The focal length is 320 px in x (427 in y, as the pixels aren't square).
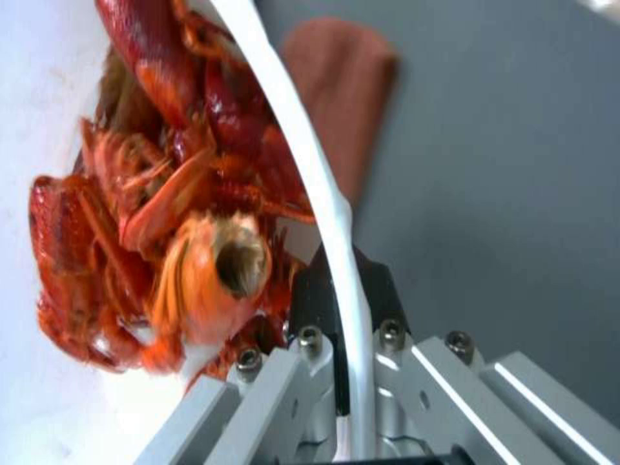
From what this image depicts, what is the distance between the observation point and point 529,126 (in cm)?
22.8

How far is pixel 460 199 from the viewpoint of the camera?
27.0 centimetres

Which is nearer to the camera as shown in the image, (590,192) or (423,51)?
(590,192)

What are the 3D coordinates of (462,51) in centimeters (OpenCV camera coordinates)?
(12.4, -10.9, 25.5)

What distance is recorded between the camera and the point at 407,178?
0.305m

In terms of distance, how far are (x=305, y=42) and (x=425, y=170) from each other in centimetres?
18.0

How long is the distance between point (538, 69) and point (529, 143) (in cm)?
3.8

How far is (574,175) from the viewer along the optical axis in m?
0.212

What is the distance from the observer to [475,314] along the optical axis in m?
0.271

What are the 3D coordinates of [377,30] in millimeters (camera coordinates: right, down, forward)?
(66, -149, 309)

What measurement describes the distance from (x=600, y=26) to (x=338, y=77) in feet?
0.685

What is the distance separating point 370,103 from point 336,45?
2.46 inches

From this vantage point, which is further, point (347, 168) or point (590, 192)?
point (347, 168)

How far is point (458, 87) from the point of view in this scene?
26.0 cm

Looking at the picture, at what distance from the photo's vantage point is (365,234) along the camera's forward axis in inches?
13.68

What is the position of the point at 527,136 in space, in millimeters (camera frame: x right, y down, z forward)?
(159, -52, 229)

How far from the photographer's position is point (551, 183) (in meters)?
0.222

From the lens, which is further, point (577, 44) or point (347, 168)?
point (347, 168)

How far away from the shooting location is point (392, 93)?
305 millimetres

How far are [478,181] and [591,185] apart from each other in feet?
0.228

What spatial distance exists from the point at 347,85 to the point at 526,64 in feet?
0.534
